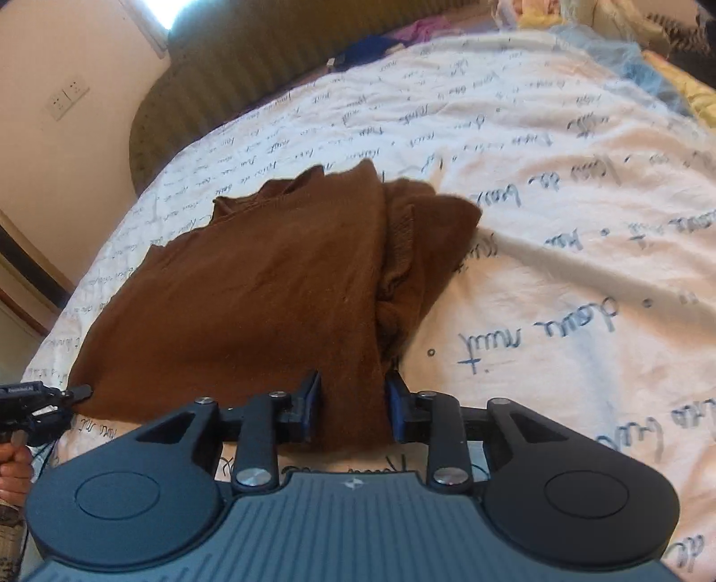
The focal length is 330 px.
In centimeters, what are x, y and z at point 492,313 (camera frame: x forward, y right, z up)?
(17.4, 7.7, -0.7)

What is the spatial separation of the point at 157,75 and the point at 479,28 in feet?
3.863

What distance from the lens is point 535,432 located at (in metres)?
0.072

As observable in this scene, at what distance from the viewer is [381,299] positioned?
149mm

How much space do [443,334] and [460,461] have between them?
0.124 m

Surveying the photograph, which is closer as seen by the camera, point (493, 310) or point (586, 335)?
point (586, 335)

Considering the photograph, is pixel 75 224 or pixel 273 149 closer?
pixel 273 149

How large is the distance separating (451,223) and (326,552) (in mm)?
152

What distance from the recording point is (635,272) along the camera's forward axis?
0.132 metres

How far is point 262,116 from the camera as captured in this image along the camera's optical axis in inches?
24.16

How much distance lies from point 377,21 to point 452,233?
1.638 m

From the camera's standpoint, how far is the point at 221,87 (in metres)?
1.005

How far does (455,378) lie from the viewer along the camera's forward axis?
0.162 meters

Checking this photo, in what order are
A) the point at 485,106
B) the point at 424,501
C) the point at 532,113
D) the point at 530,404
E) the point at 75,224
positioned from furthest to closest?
the point at 75,224, the point at 485,106, the point at 532,113, the point at 530,404, the point at 424,501

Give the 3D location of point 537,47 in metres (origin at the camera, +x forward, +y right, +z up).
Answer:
(0.326, 0.269, 0.371)

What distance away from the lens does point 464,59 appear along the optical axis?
0.422 m

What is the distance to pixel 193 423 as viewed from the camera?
0.245 ft

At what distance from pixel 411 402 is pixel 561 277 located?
0.405 feet

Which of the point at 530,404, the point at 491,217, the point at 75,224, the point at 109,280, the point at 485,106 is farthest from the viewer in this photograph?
the point at 75,224

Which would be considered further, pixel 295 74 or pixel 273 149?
pixel 295 74

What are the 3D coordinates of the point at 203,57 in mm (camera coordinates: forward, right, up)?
(904, -553, 902)

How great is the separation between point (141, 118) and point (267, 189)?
1.030 meters

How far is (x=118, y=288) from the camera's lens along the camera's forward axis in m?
0.447
